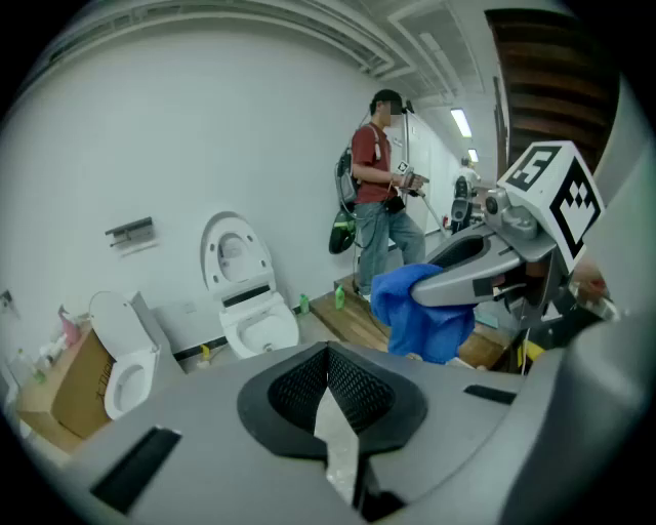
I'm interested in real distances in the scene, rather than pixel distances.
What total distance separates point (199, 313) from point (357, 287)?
133.2 cm

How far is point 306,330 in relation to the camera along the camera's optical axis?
1306 mm

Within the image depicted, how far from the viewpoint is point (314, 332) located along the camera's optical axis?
128.4 cm

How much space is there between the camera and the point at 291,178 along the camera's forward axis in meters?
1.067

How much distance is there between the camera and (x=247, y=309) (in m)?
0.873

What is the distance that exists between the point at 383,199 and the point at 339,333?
102.4cm

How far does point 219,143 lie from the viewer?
2.332ft

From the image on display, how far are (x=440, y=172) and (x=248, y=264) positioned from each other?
3.754 meters

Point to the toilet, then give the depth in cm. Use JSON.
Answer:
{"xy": [251, 297], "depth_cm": 90.8}

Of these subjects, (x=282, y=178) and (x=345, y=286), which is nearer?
(x=282, y=178)

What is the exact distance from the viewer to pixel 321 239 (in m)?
1.397

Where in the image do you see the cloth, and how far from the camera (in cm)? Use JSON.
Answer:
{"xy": [420, 308], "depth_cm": 14.8}

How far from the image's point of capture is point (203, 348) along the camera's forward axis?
97.8cm

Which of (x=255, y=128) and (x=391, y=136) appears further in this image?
(x=391, y=136)

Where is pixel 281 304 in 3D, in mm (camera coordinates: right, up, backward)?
(-312, -270, -1005)

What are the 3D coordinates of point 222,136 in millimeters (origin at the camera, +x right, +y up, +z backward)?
(-664, 808, -707)

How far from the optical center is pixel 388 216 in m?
0.995

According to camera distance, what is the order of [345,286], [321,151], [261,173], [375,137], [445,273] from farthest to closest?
[345,286], [321,151], [261,173], [375,137], [445,273]

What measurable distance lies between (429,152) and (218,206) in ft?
10.826
